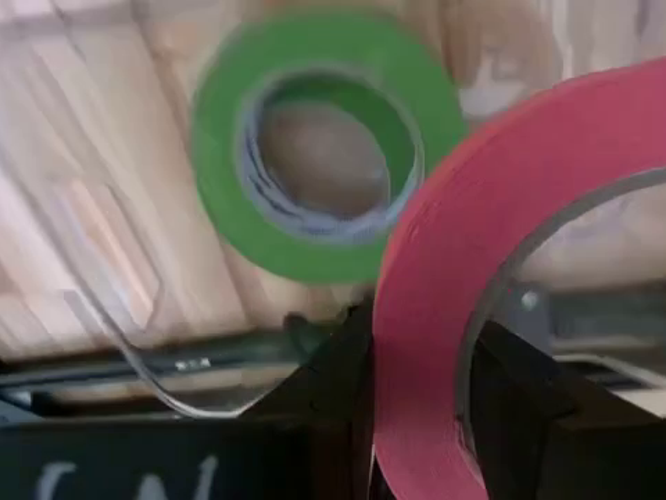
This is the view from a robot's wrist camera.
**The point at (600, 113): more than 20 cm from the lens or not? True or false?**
false

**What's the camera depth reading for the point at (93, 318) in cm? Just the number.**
35.1

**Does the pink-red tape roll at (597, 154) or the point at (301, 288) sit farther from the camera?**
point at (301, 288)

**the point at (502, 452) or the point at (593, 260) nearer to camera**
point at (502, 452)

